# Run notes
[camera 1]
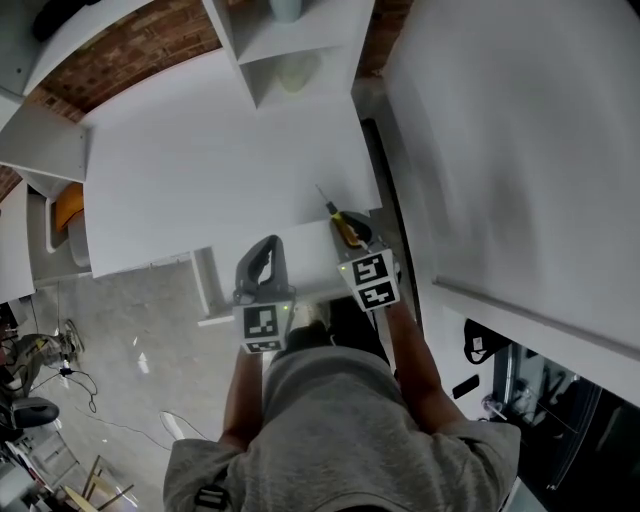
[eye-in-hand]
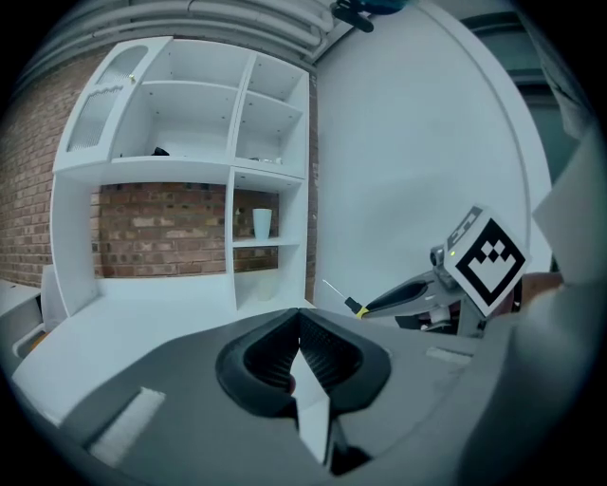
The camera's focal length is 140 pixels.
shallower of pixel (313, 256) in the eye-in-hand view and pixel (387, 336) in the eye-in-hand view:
pixel (387, 336) in the eye-in-hand view
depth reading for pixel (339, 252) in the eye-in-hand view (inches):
34.3
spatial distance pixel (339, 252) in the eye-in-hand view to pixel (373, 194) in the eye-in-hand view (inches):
15.5
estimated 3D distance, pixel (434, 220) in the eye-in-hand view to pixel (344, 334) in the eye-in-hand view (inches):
26.0
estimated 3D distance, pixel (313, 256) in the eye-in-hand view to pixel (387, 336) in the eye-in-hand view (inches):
38.5
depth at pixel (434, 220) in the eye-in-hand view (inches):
17.9
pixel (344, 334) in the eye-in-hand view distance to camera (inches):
2.6
